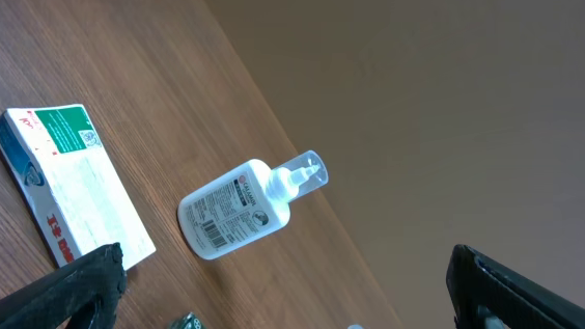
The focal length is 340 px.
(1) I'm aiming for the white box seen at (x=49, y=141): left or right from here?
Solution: left
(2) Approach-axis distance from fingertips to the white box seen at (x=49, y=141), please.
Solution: 11.8 centimeters
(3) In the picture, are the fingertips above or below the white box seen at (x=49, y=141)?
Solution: below
